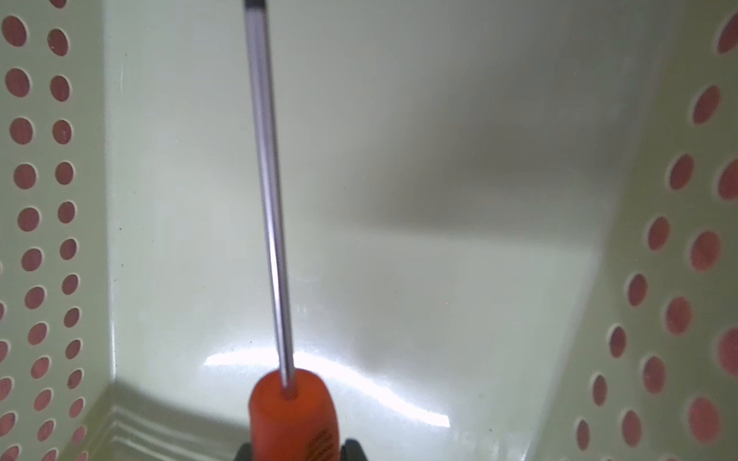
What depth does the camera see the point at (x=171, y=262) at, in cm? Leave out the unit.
15.6
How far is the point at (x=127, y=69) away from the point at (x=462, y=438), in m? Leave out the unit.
0.191
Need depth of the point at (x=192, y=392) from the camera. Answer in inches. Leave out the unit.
6.7
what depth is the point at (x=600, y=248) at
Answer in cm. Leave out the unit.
13.7
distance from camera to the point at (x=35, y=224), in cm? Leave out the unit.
12.6
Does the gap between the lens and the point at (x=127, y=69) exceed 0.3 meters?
no
